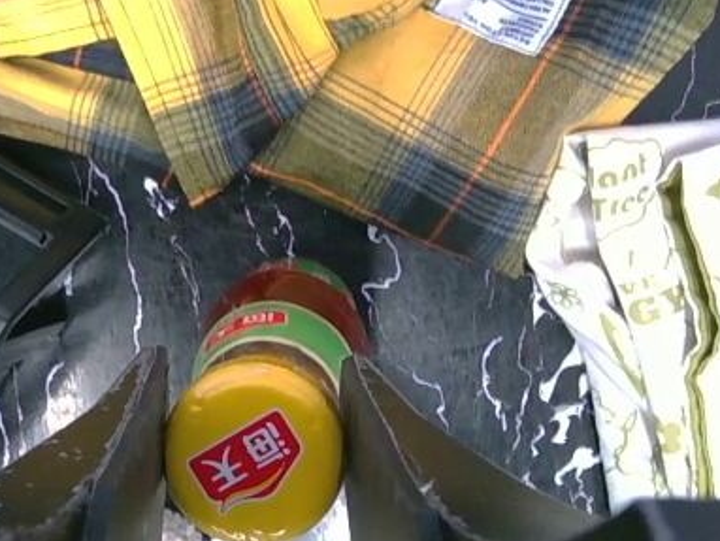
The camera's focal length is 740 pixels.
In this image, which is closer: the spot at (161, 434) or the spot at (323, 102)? The spot at (161, 434)
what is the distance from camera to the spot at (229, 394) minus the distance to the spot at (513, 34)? -0.144 metres
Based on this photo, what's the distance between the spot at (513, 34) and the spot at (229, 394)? 0.192 metres
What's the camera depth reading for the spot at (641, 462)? 0.311 metres
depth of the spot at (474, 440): 0.326 metres
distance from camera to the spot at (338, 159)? 0.281 metres
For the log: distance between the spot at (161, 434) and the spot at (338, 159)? 0.190 metres
